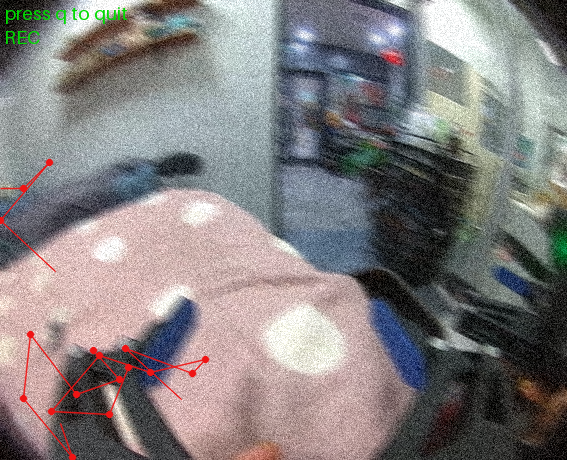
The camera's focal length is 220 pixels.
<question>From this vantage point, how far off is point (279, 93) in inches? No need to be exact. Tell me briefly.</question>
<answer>Around 43 inches.</answer>
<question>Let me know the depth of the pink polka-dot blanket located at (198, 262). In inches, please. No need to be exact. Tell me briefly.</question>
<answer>Maybe 12 inches.</answer>
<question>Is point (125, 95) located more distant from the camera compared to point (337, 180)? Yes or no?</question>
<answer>no</answer>
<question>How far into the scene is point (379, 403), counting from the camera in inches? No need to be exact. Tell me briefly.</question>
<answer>Roughly 5 inches.</answer>
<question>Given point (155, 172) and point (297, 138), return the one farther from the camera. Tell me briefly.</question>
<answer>Probably point (297, 138).</answer>
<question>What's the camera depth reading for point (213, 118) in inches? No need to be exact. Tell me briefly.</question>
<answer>Somewhere near 44 inches.</answer>
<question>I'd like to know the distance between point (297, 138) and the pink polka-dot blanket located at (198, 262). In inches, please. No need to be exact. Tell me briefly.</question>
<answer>Somewhere around 171 inches.</answer>
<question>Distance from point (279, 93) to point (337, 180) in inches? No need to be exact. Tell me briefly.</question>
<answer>Around 106 inches, point to point.</answer>
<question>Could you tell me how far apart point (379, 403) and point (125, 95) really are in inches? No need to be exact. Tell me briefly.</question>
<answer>About 68 inches, straight-line.</answer>
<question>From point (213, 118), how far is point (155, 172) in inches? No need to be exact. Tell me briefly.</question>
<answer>~19 inches</answer>
